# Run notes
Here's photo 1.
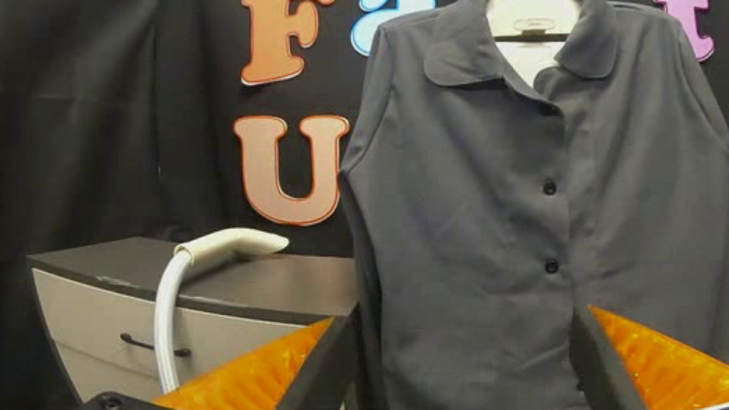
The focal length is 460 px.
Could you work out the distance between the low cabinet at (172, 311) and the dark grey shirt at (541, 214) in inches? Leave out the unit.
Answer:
17.5
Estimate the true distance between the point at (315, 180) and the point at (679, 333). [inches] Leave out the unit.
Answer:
36.3
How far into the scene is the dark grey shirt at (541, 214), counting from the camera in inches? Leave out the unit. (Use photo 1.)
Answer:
17.2
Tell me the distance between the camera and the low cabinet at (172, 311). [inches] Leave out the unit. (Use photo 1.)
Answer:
20.2
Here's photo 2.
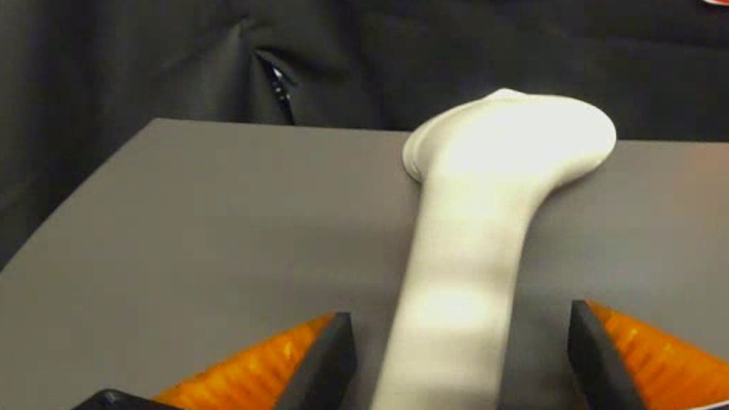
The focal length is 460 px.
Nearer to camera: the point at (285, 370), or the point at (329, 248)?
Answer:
point at (285, 370)
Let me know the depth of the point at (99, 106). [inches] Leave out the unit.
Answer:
19.1
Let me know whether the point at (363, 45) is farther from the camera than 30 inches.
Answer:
no
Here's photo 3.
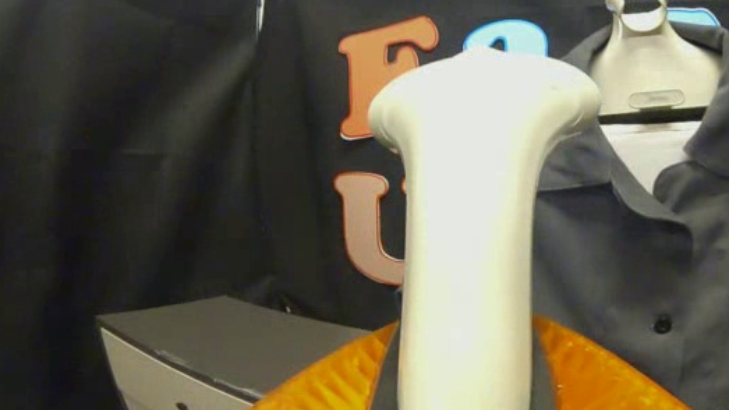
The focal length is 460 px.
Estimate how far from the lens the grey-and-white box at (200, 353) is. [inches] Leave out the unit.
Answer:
23.4
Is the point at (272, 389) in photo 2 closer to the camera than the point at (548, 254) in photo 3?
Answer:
yes
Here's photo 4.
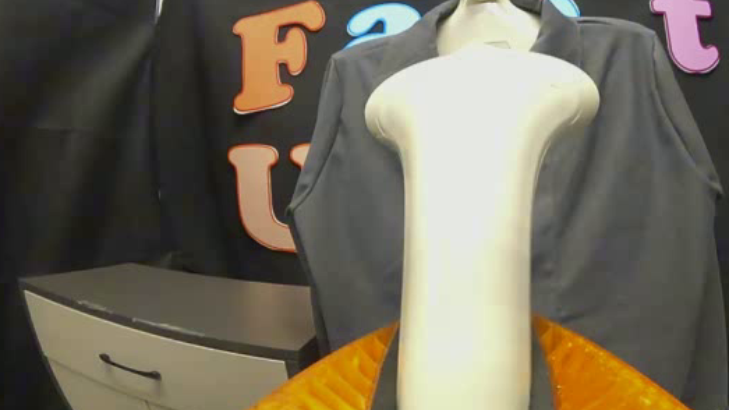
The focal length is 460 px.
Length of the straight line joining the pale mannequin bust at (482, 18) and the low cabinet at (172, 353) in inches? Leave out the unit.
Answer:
23.6
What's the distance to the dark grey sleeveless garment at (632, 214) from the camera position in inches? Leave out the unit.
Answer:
15.0
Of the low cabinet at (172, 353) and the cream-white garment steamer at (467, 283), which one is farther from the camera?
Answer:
low cabinet
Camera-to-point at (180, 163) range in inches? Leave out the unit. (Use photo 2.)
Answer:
11.1
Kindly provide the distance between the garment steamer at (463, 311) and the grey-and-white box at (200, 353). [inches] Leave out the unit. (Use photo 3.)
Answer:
23.4
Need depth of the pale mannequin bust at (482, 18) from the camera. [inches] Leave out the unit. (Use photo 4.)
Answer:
18.4
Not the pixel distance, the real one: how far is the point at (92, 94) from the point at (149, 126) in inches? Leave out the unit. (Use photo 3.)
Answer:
7.0
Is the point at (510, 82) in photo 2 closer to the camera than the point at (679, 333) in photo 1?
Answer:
no
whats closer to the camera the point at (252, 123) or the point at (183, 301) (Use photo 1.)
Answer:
point at (183, 301)
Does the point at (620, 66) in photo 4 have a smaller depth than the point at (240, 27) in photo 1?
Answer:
yes
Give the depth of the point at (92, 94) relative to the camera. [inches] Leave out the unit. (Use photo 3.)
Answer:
34.0
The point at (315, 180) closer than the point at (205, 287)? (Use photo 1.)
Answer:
no
